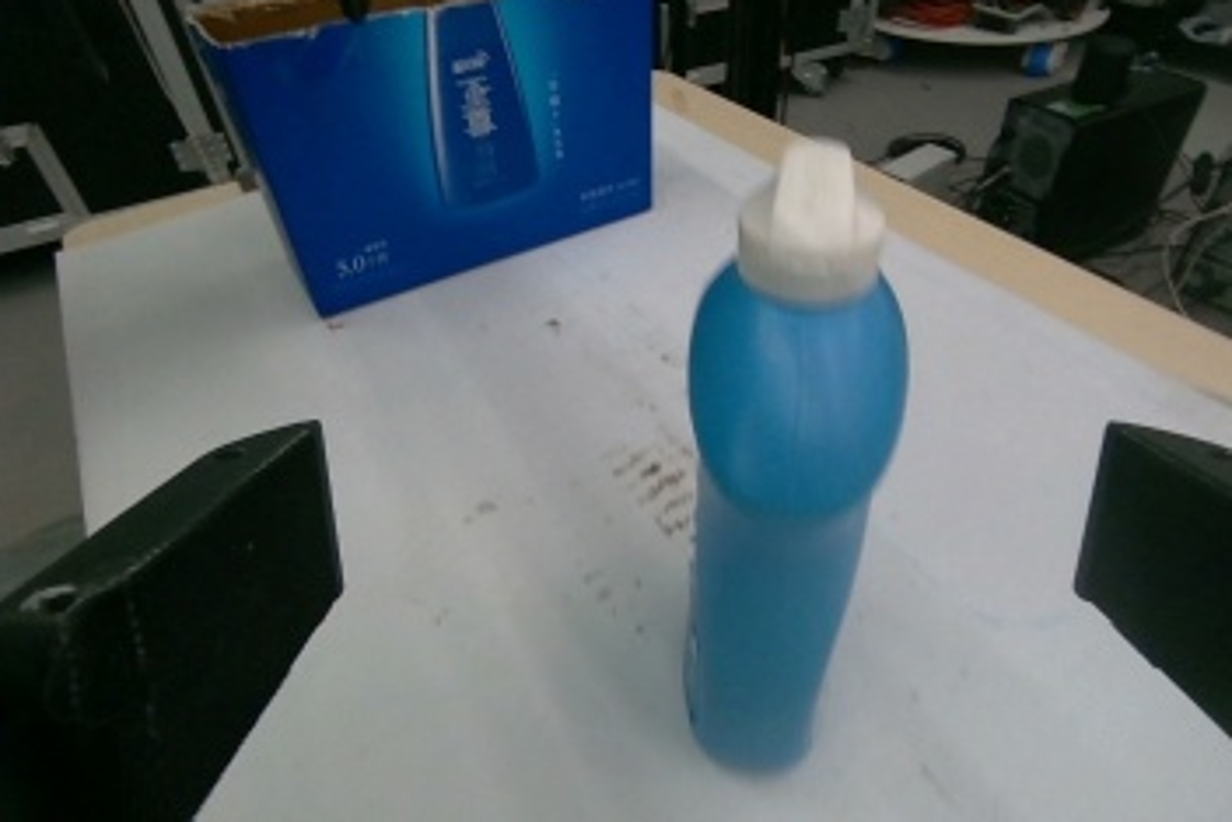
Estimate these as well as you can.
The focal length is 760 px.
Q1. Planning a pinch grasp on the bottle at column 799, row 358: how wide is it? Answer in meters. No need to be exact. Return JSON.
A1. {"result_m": 0.04}

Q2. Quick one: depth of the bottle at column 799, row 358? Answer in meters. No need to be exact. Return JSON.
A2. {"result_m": 0.15}

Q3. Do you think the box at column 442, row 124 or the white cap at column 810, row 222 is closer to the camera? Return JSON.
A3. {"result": "white cap"}

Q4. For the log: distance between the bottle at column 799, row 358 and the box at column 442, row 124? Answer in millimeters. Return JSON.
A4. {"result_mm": 360}

